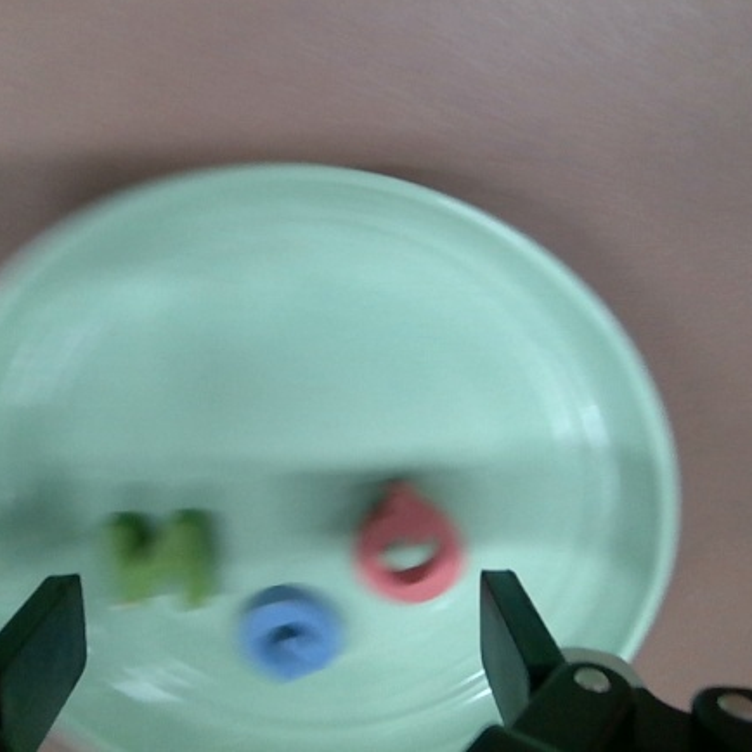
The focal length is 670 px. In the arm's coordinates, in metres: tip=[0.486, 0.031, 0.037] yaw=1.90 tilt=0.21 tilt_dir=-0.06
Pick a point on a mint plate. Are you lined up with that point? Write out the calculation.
Mint plate: pixel (290, 337)
Going straight down, the gripper lands at: (297, 506)
Gap right in the image ≈ -0.001 m
Gap up in the image ≈ 0.052 m
Image right, in the arm's axes = (cos(yaw), sin(yaw)) = (cos(1.90), sin(1.90)) = (-0.323, 0.946)
Image up, in the arm's axes = (-sin(yaw), cos(yaw)) = (-0.946, -0.323)
Move = gap right × image right + gap up × image up = -0.001 × (-0.323, 0.946) + 0.052 × (-0.946, -0.323) = (-0.049, -0.018) m
Target = tip + move = (0.486, 0.031) + (-0.049, -0.018) = (0.437, 0.013) m
Distance to move = √((-0.049)² + (-0.018)²) = 0.052 m
Lined up (within 0.02 m)? 0.052 ≥ 0.02, so no
